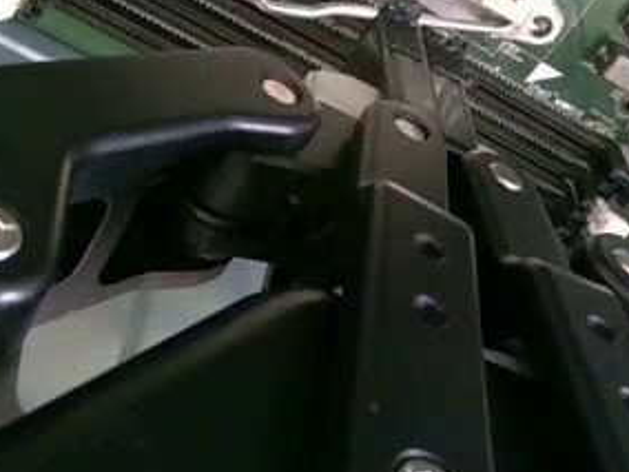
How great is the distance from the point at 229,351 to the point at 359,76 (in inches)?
3.15

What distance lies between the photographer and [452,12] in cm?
19.3

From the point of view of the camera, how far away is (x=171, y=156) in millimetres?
98

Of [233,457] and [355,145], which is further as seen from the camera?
[355,145]

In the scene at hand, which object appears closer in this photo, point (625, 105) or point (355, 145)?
point (355, 145)

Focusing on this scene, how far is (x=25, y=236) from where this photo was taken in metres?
0.075

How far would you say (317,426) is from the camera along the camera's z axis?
76 mm

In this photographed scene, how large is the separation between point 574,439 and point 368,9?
12.9 cm

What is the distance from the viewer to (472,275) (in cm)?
9.3

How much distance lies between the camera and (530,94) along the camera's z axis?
207 millimetres

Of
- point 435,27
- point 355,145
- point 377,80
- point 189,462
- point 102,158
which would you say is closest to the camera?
point 189,462

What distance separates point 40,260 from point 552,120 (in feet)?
0.520

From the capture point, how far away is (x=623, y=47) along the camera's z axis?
0.194 meters

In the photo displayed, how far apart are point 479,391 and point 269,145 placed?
1.71 inches

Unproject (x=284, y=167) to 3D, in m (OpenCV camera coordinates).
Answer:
(-0.004, -0.009, 0.108)

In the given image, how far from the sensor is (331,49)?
0.647 feet

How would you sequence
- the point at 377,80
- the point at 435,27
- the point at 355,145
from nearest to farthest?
the point at 355,145 → the point at 377,80 → the point at 435,27

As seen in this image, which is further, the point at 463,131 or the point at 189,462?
the point at 463,131

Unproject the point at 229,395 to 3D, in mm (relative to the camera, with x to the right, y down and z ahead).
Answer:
(-7, 13, 74)

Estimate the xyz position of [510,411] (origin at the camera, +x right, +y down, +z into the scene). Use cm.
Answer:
(1.9, 1.7, 8.8)

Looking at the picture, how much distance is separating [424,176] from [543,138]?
112 millimetres

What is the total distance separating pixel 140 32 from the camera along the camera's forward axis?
0.642ft

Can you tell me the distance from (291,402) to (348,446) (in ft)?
0.037
